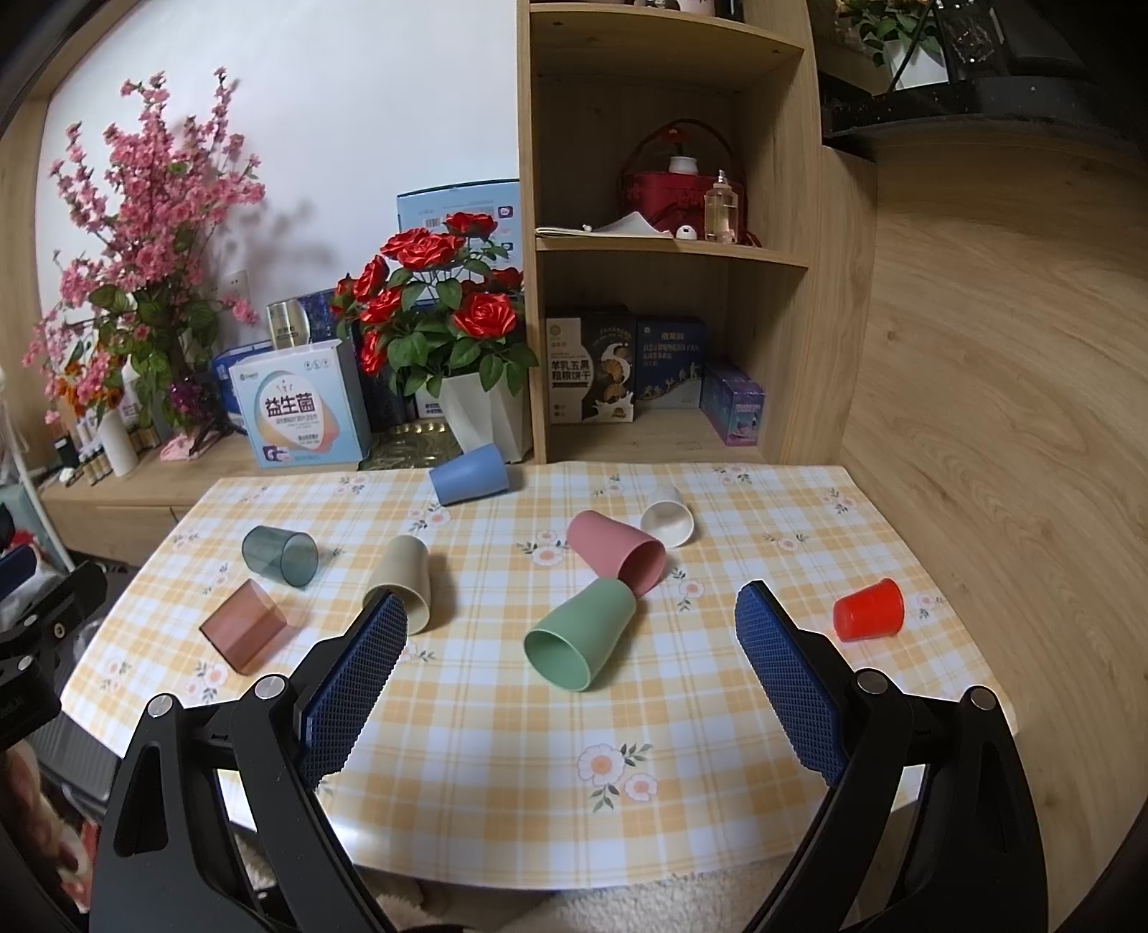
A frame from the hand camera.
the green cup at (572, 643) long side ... 117 mm
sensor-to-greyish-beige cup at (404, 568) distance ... 429 mm
